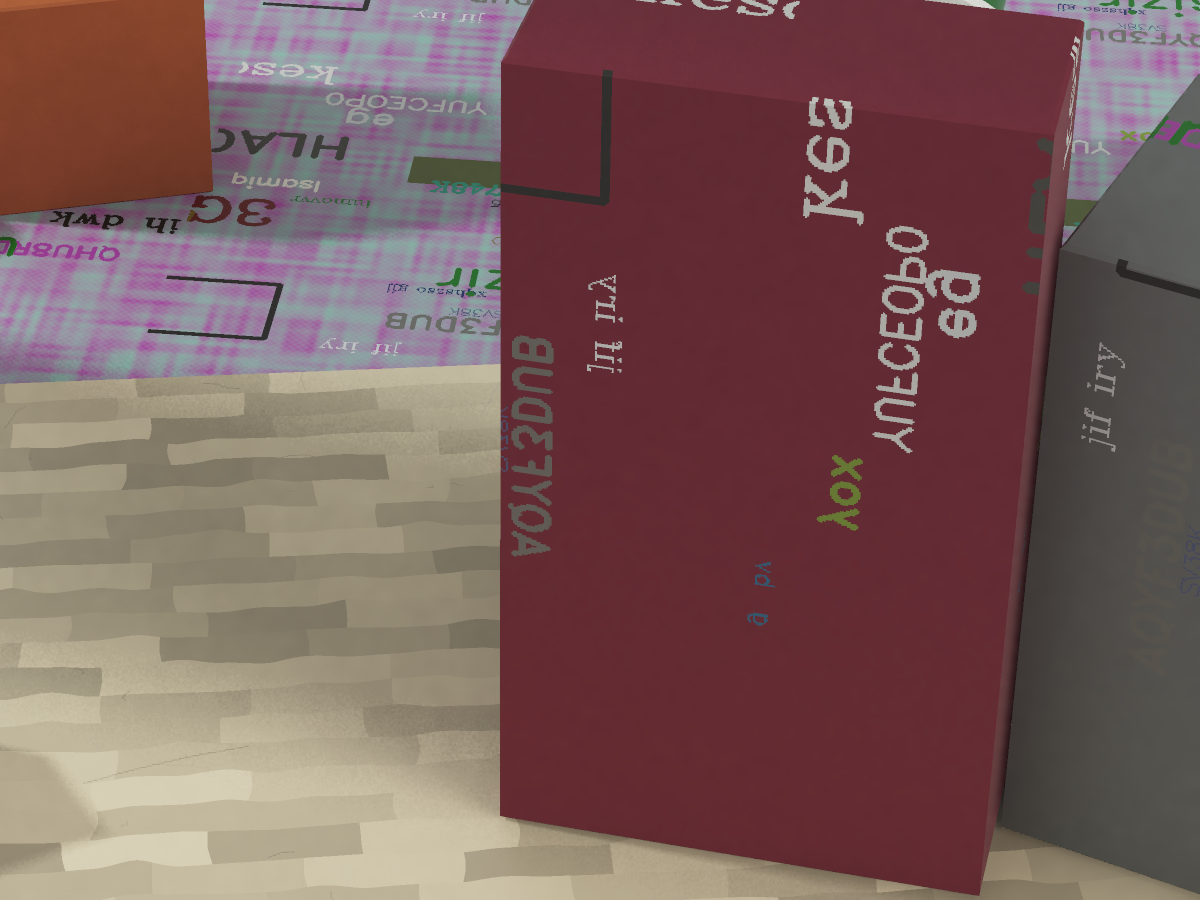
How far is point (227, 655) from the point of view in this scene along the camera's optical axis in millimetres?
759

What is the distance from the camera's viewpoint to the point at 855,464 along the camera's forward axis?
2.148 ft

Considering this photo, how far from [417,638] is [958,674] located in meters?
0.134

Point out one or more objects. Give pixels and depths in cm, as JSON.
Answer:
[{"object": "box", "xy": [774, 418], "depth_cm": 65.3}]

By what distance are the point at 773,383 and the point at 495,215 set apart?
0.848 feet

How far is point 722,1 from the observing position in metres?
0.642

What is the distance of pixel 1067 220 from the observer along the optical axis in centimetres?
90.0

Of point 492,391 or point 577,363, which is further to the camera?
point 492,391

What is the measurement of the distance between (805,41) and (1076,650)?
0.425ft

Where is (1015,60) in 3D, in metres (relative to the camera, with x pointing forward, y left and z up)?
(0.627, -0.068, 0.064)

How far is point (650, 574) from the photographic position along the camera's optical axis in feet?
2.226

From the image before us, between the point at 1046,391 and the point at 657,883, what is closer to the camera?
the point at 1046,391

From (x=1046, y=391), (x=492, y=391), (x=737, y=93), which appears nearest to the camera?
(x=737, y=93)

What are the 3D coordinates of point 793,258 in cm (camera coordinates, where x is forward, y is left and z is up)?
(63.4, -3.2, 3.2)

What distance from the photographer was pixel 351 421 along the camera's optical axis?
32.51 inches

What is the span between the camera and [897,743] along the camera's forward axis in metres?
0.688

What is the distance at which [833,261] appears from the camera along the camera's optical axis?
0.632 m
